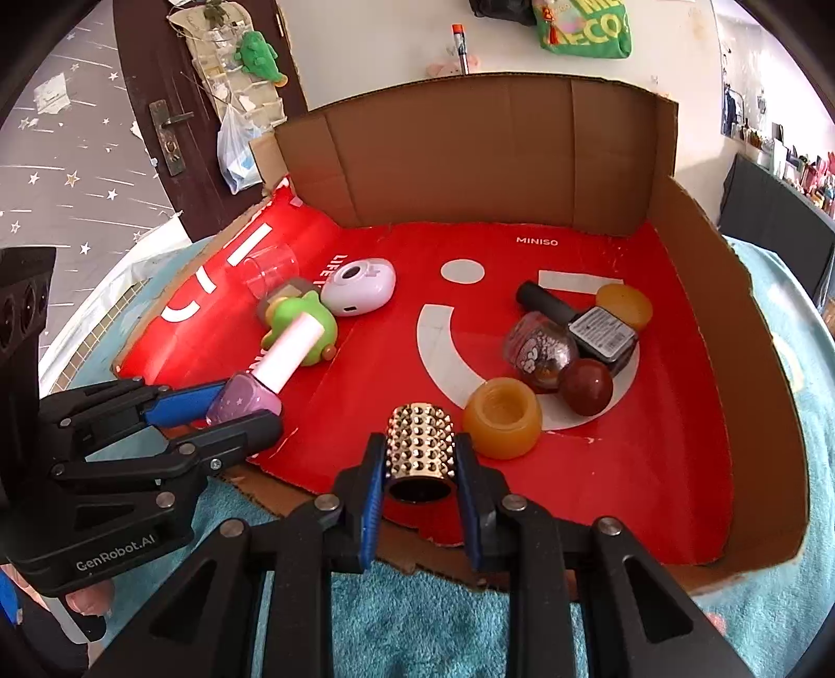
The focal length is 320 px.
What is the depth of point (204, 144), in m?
0.64
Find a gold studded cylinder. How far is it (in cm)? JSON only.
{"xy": [421, 448], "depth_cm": 10.3}
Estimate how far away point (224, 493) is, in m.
0.15
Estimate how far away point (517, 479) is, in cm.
12.8
